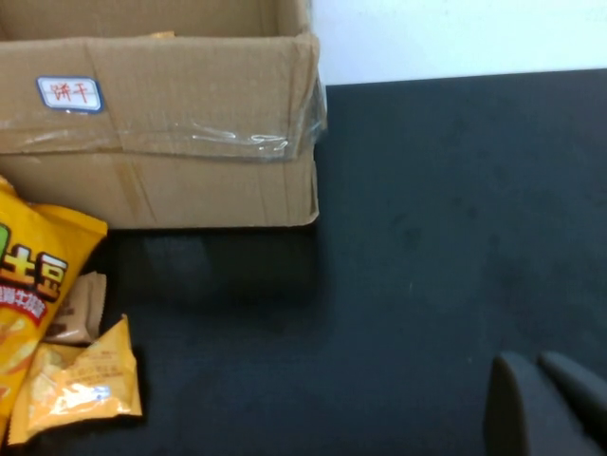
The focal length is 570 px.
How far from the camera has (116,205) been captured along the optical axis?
1.570 ft

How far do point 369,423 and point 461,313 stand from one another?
0.380 ft

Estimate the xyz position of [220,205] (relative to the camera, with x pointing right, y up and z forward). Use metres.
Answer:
(-0.067, 0.029, 0.477)

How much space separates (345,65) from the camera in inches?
24.52

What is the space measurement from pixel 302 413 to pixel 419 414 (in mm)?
82

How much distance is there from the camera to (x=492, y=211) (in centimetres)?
51.3

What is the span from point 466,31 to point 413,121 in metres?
0.112

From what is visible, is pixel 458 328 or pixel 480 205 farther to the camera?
pixel 480 205

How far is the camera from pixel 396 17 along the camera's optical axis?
585mm

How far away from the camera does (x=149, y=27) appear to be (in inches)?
21.01

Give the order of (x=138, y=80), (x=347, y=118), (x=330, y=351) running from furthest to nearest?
(x=347, y=118), (x=330, y=351), (x=138, y=80)

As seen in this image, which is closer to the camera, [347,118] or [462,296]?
[462,296]

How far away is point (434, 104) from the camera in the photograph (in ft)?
1.972

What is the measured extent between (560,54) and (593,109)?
79 millimetres

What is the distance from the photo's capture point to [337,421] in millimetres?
401

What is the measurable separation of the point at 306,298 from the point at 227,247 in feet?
0.281

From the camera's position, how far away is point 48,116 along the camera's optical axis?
0.392 m

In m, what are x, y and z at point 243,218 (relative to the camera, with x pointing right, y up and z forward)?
(-0.050, 0.019, 0.492)

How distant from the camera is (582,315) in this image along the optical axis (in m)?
0.448

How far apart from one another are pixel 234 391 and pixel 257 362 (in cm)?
2.7

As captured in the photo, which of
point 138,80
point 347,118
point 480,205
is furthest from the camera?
point 347,118

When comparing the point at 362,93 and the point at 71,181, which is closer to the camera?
the point at 71,181

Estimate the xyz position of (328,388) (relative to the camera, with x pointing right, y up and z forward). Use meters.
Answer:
(0.019, -0.106, 0.416)
